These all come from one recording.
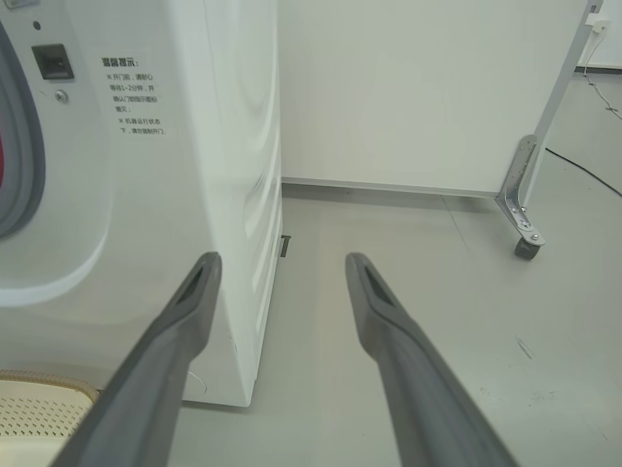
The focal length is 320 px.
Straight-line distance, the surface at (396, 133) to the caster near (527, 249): 14.9 inches.
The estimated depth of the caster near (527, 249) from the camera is 29.4 inches.
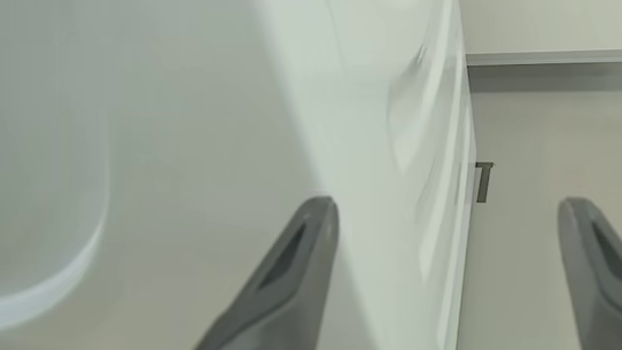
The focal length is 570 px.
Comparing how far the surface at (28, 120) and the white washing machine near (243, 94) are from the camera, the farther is the surface at (28, 120).
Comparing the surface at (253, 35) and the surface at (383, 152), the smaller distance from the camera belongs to the surface at (253, 35).
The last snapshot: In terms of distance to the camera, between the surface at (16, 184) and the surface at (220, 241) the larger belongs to the surface at (16, 184).
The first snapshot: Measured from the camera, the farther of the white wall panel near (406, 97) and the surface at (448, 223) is the surface at (448, 223).
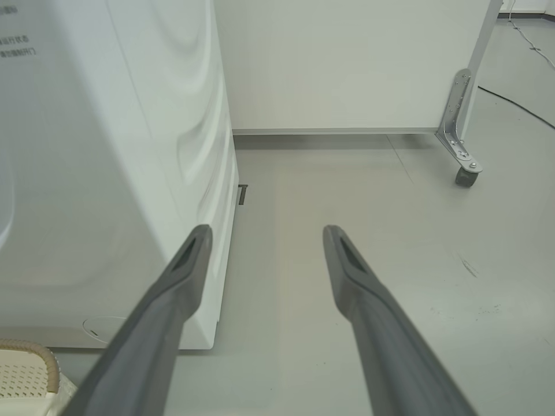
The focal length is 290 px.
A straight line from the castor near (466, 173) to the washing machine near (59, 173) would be 30.5 inches long.
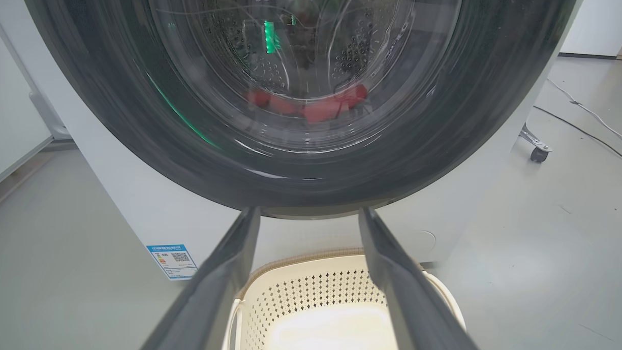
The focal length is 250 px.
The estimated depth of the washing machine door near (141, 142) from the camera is 10.2 inches.
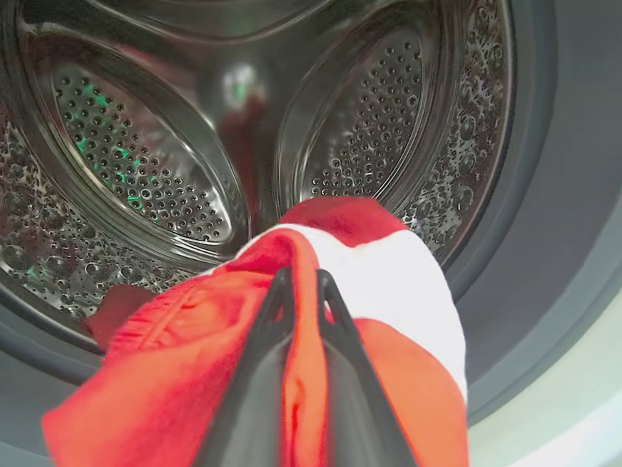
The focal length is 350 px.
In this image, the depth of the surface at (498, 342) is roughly 5.4 inches.
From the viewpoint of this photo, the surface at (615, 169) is 3.8 inches away.
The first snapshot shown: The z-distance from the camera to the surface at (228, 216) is 10.6 inches.
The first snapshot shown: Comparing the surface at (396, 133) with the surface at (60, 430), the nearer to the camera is the surface at (60, 430).
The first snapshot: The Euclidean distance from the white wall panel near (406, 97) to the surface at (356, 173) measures 8.1 inches.
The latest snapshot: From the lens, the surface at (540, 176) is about 4.6 inches away.
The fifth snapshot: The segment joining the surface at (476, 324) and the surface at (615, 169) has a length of 3.0 inches.
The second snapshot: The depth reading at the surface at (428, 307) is 15.1 inches.
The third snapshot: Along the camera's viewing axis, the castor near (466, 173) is 27.0 inches out.
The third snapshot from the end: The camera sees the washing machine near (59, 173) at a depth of 7.2 inches.
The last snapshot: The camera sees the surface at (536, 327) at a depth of 5.0 inches.
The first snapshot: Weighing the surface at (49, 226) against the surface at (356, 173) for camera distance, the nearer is the surface at (49, 226).
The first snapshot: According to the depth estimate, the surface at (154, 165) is 7.8 inches from the camera.
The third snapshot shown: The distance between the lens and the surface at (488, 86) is 47.9 inches.
